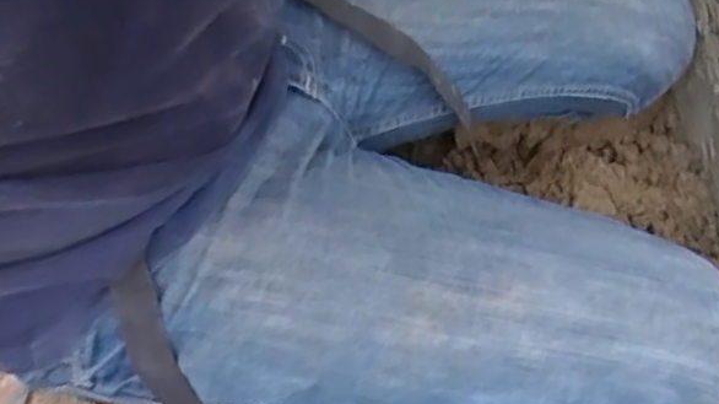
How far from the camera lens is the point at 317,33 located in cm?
51.9

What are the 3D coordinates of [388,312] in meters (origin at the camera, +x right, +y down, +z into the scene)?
(0.018, 0.060, 0.424)

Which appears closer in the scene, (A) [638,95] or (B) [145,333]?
(B) [145,333]

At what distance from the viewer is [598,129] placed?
26.56 inches

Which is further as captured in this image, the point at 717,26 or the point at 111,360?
the point at 717,26

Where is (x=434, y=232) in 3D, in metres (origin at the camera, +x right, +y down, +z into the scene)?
(0.045, 0.018, 0.440)

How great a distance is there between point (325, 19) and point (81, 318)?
0.776 ft

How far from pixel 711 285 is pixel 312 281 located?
23.8 centimetres

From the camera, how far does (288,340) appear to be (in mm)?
437

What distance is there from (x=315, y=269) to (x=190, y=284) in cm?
7.0

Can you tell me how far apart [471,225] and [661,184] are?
288 mm

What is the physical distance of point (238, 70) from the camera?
0.411 m

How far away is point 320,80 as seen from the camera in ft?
1.692

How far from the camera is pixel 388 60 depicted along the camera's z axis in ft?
1.749

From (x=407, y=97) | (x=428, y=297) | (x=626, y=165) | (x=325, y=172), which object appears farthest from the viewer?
(x=626, y=165)

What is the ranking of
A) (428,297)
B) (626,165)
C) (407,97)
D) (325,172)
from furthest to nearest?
(626,165) > (407,97) > (325,172) > (428,297)

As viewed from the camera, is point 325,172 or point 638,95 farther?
point 638,95

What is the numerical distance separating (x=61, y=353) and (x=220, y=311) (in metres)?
0.093

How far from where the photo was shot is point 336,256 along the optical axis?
43.4 cm

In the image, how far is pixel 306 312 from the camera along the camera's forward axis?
431 mm

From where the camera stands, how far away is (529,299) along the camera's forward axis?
1.359ft

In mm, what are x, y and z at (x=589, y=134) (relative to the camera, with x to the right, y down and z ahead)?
(216, -63, 675)

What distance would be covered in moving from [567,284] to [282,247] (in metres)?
0.163
